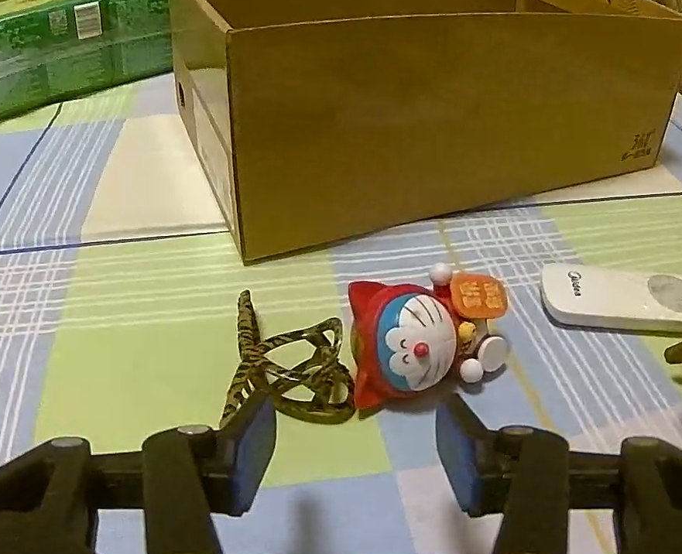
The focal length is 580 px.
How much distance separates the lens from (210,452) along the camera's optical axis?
0.101 metres

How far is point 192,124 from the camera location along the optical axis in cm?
38.8

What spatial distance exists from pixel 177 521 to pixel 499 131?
30.2cm

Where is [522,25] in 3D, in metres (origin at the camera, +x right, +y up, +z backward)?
(0.097, 0.136, -0.281)

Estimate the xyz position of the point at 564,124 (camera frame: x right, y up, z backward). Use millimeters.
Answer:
(144, 98, -343)

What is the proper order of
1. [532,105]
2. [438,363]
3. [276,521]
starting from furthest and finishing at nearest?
[532,105]
[438,363]
[276,521]

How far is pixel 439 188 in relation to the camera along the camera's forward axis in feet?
1.100

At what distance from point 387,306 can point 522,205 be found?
0.185 m

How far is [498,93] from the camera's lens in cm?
30.5

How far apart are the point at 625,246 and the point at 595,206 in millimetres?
48

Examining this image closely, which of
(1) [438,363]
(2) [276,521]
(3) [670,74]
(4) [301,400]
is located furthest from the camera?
(3) [670,74]

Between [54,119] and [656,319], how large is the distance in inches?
19.08

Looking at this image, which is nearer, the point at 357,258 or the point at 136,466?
the point at 136,466

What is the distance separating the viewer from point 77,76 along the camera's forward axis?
47.3cm

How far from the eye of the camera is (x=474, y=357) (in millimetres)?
248

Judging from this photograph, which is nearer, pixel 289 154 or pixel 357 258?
pixel 289 154

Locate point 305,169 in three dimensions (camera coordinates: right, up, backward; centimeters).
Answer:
(-1.8, 5.5, -29.1)

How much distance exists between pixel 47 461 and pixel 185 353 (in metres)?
0.179

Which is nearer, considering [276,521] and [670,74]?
[276,521]

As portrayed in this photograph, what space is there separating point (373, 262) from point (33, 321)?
188 millimetres

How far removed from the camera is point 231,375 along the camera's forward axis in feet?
0.831

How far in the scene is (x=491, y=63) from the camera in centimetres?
29.0

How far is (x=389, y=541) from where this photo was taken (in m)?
0.192
